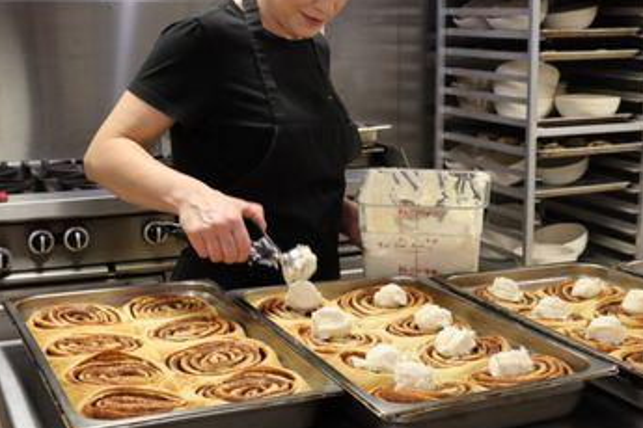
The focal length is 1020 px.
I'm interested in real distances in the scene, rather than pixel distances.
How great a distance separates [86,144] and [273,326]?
235cm

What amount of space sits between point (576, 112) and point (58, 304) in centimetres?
233

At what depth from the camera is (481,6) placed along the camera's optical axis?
3.79m

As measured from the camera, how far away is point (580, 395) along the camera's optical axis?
1.38 meters

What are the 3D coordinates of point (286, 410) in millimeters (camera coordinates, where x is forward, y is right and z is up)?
(1283, -44, -246)

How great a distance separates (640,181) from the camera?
12.0 ft

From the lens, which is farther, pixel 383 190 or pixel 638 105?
pixel 638 105

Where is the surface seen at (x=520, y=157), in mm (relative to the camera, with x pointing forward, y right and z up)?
(3644, 719, 205)

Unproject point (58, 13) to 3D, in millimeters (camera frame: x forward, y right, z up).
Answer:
(3603, -930, 710)

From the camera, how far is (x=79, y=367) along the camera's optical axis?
1.42 m

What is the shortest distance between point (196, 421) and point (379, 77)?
309 cm

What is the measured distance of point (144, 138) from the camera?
1972mm

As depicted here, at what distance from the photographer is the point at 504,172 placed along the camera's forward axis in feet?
12.0

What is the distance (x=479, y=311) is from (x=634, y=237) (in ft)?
7.40

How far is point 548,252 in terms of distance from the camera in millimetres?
3737

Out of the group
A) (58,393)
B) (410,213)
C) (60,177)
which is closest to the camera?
(58,393)

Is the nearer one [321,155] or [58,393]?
[58,393]

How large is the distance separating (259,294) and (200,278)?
15.0 inches

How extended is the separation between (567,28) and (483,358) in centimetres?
229

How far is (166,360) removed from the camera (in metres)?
1.47

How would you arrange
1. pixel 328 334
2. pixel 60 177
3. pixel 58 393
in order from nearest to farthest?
pixel 58 393, pixel 328 334, pixel 60 177

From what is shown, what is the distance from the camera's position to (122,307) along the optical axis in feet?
5.60

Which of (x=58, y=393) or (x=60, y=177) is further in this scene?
(x=60, y=177)
